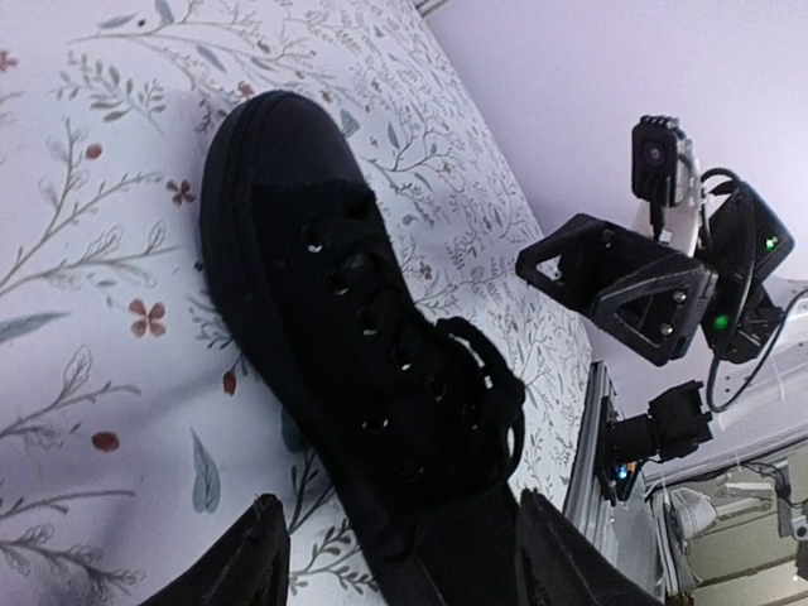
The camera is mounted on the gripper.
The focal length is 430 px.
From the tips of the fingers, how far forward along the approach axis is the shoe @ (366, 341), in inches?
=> Roughly 2.3 inches.
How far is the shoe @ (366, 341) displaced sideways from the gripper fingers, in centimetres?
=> Left 1.2 centimetres.
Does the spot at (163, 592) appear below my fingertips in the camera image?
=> Yes.
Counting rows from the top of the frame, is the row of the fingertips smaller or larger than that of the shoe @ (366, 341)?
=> Larger.
